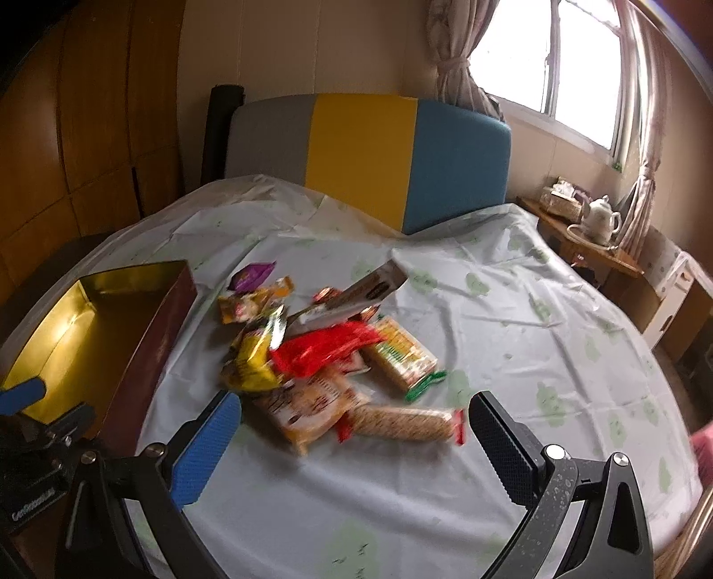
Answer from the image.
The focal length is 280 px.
camera to the surface at (435, 338) distance pls
In centimeters, please.
Estimated at 32.8 centimeters.

What is the distance between the camera and the surface at (423, 537), in centimeters?
Close to 15.1 centimeters.

Does the gap between the lens and the surface at (143, 393) exceed 11 centimeters? Return a boolean.
true

The surface at (337, 393) or the surface at (389, 523), which one's closer?
The closer one is the surface at (389, 523).

